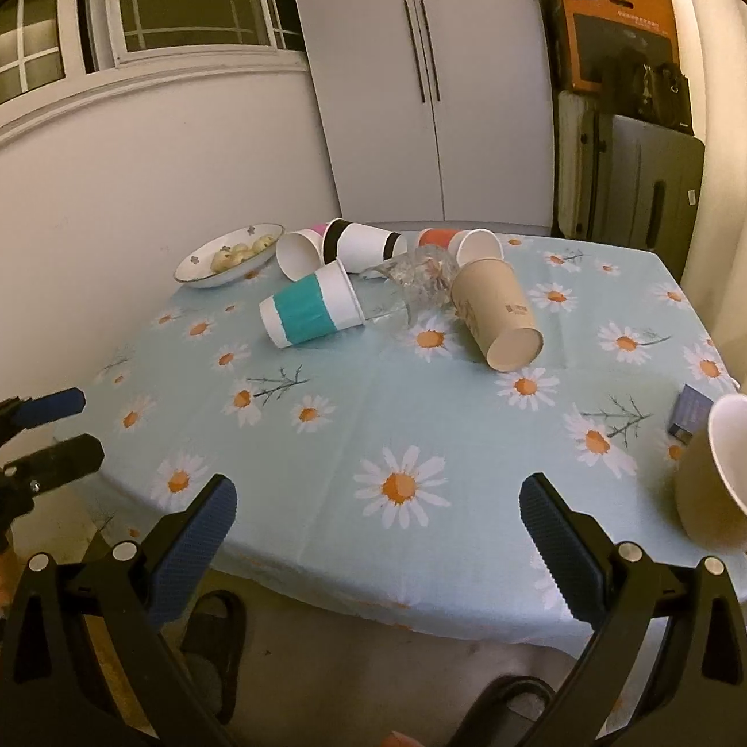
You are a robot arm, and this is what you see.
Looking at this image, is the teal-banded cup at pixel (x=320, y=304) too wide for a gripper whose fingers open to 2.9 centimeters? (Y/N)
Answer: Y
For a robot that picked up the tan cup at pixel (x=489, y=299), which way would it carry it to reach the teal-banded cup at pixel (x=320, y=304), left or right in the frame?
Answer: left
